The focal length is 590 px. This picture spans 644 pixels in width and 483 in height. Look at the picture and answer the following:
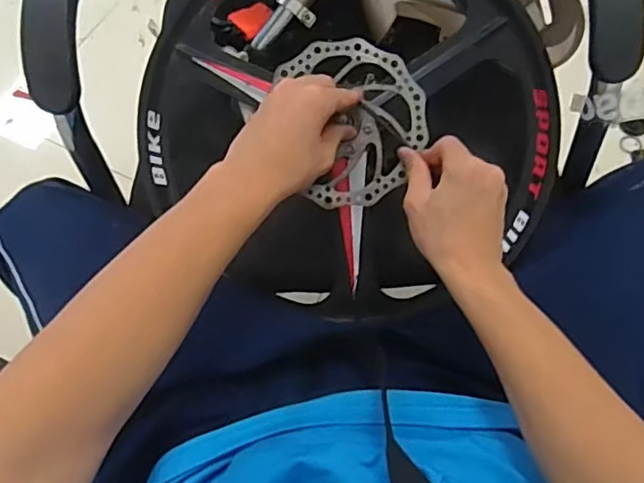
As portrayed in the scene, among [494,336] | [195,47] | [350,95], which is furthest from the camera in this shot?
[195,47]

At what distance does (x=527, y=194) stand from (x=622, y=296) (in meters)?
0.126

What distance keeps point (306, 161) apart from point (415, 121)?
14.1cm

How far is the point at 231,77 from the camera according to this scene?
0.592m

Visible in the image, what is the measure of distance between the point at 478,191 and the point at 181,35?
0.344 meters

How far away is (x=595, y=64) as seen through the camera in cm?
49.8

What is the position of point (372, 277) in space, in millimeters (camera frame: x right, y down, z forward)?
(52, 35, 598)

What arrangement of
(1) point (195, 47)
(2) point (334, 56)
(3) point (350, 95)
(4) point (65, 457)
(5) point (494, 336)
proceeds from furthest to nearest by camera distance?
1. (1) point (195, 47)
2. (2) point (334, 56)
3. (3) point (350, 95)
4. (5) point (494, 336)
5. (4) point (65, 457)

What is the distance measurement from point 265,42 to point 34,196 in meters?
0.303

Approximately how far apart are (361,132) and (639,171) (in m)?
0.305

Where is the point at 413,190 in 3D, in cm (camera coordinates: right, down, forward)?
(7.7, -4.4, 48.3)

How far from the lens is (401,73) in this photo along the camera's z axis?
1.724 ft

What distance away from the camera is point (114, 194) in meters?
0.643

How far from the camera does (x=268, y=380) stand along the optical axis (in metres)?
0.484

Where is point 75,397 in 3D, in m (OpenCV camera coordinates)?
(-0.121, 0.076, 0.298)

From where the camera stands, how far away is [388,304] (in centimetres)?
60.2

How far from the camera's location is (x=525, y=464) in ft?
1.339

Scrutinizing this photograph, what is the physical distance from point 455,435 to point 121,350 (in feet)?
0.756

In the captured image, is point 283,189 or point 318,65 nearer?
point 283,189

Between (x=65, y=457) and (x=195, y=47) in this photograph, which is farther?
(x=195, y=47)

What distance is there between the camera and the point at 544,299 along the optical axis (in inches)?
21.30

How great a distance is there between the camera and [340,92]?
46.5 centimetres

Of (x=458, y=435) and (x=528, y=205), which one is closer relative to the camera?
(x=458, y=435)
